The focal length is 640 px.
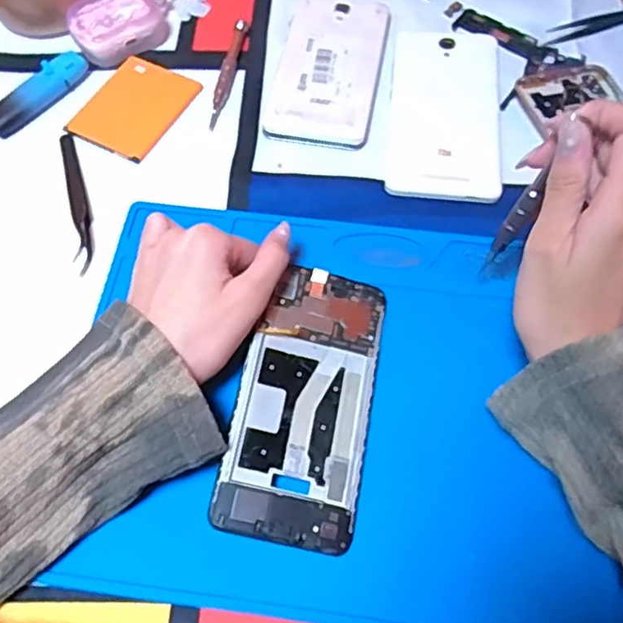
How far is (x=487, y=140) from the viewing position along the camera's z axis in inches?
16.93

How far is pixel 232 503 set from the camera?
308 millimetres

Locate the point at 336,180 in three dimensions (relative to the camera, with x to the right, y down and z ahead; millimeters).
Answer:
(17, -87, 425)

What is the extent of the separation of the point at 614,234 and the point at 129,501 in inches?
10.19

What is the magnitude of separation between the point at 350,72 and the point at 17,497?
34.4cm

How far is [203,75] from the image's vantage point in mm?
467

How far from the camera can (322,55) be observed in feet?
1.517

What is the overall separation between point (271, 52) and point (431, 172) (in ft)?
0.523

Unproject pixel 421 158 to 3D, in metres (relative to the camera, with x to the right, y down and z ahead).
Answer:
(0.073, -0.101, 0.424)

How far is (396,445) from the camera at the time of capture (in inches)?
13.76

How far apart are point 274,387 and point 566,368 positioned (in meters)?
0.146

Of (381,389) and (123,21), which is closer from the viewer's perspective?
(381,389)

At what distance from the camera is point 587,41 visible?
18.96 inches

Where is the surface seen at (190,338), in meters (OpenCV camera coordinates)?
(-0.061, 0.014, 0.322)

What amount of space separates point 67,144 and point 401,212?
0.236 m

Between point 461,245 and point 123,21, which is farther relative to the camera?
point 123,21

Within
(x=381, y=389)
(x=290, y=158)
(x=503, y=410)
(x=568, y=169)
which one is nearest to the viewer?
(x=568, y=169)

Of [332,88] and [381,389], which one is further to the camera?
[332,88]

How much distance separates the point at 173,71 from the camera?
0.469 metres

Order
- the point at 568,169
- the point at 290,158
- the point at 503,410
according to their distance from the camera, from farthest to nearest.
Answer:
the point at 290,158 → the point at 503,410 → the point at 568,169

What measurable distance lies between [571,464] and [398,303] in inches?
5.12

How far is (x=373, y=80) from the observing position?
1.487 ft

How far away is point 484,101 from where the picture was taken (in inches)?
17.72
